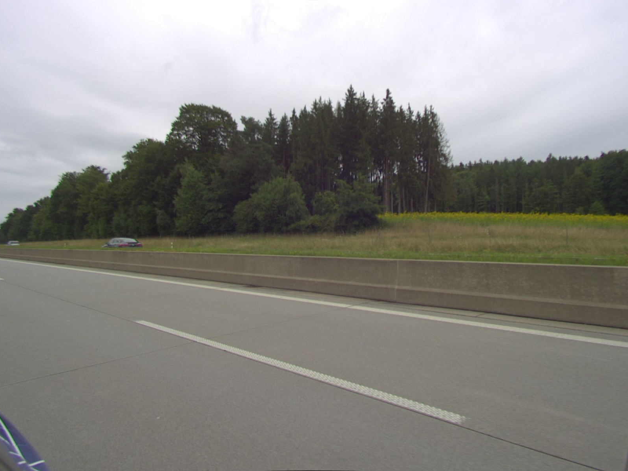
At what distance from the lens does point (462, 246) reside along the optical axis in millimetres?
30202

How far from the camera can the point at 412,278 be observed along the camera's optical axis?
352 inches

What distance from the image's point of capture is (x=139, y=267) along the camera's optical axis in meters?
18.5

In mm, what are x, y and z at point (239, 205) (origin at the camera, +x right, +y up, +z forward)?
(-12582, 4993, 65887)

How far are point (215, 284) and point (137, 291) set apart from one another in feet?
7.66

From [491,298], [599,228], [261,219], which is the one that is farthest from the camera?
[261,219]

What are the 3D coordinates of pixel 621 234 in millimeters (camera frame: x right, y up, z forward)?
(24535, 110, 31176)

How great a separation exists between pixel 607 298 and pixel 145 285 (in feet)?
40.2

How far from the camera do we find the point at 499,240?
3286 centimetres

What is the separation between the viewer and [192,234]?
244ft

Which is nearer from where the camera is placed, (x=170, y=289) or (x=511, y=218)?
(x=170, y=289)

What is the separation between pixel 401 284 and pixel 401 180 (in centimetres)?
6373

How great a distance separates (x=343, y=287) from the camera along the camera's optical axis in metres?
10.2

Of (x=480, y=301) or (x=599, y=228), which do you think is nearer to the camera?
(x=480, y=301)

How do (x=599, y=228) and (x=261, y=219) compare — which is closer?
(x=599, y=228)

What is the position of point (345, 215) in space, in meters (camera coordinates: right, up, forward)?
(4.05, 2.55, 50.34)

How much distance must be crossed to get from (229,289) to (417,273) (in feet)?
19.0

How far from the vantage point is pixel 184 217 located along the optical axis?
74603 mm

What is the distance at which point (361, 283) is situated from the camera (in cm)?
988

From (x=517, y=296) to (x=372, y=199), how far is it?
4329 cm

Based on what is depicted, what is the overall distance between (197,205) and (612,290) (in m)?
74.5

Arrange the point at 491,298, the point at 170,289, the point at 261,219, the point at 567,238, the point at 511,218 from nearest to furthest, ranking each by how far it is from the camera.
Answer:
the point at 491,298, the point at 170,289, the point at 567,238, the point at 511,218, the point at 261,219

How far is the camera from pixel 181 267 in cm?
1590
